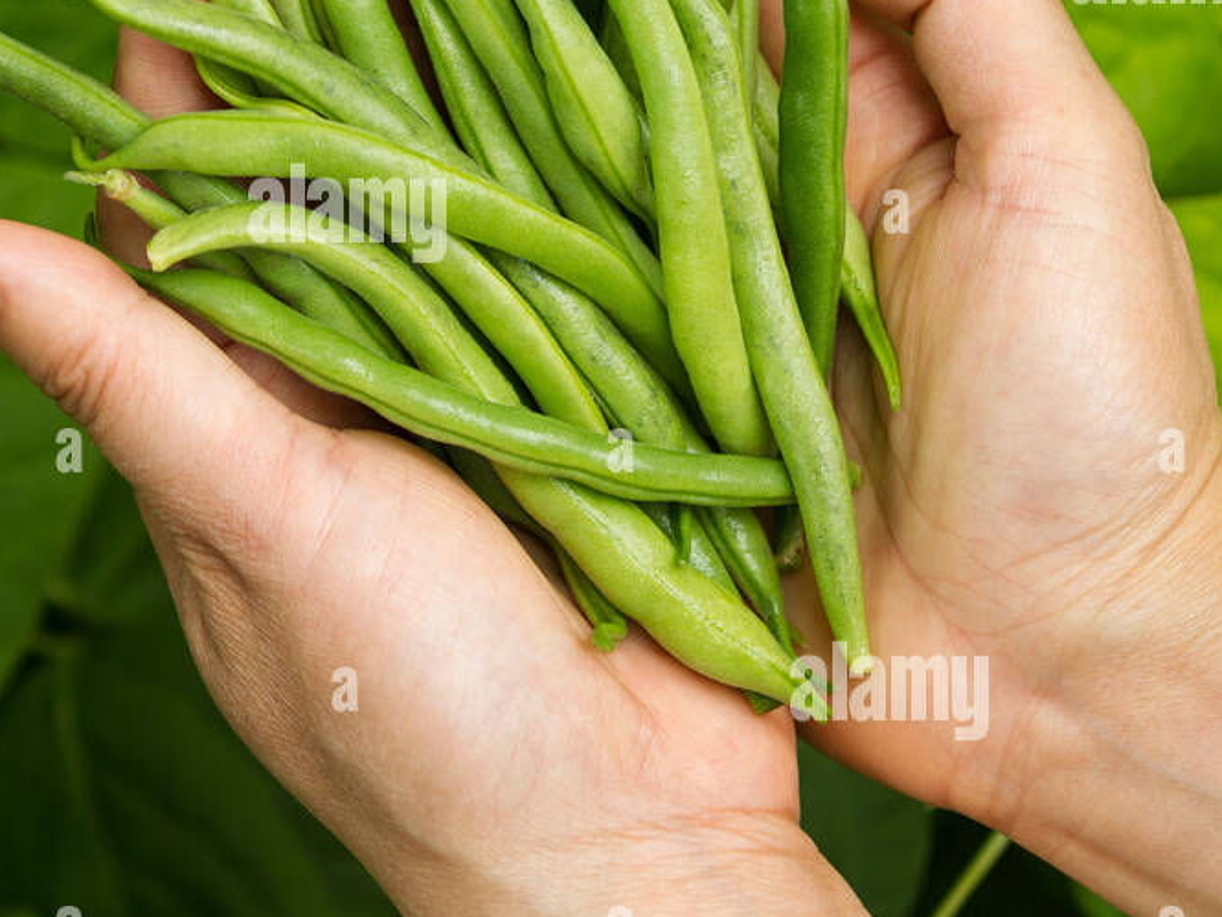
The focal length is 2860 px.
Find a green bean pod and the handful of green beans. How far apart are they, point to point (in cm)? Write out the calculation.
Green bean pod: at (515, 456), depth ~ 35.0 cm
Handful of green beans: at (528, 136), depth ~ 37.4 cm
Gap in the image plane ~ 4.1 cm
Depth gap = 37.4 - 35.0 = 2.4 cm
Straight-line distance = sqrt(gap in the image plane**2 + depth gap**2) = sqrt(4.1**2 + 2.4**2) = 4.8 cm
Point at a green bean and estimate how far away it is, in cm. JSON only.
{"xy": [770, 304], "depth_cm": 35.6}
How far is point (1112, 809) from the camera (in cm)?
38.2
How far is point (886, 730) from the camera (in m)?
0.392
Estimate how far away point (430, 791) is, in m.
0.352
